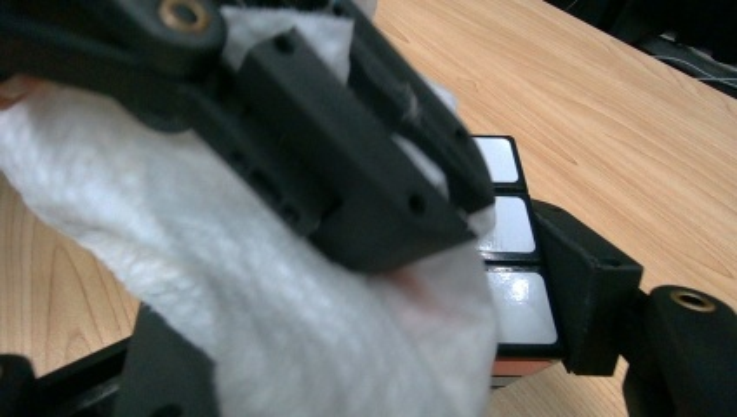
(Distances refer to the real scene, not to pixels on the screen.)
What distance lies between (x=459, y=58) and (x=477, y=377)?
308 mm

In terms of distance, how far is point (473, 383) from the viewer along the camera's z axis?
0.208 feet

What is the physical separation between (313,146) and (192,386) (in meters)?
0.036

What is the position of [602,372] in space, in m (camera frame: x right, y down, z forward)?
(0.053, 0.037, 0.085)

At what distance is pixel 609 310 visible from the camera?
0.081 meters

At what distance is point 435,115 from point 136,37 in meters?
0.037

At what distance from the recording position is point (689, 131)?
28.0 centimetres

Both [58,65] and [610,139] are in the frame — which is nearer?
[58,65]

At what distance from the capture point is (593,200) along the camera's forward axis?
8.93 inches

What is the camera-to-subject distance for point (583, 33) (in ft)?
1.213

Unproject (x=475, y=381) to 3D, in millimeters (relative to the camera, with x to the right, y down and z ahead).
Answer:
(18, 29, 63)

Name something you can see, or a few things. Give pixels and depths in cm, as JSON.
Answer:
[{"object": "puzzle cube", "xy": [511, 235], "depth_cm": 9.6}]

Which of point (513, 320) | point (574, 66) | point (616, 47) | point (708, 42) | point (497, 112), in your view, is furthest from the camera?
point (708, 42)

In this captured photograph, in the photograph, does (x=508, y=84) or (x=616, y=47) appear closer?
(x=508, y=84)

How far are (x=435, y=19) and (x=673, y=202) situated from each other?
0.834 feet

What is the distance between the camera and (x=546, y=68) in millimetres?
323

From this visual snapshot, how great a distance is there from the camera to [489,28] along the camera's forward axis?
362 mm

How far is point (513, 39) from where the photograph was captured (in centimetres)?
35.2
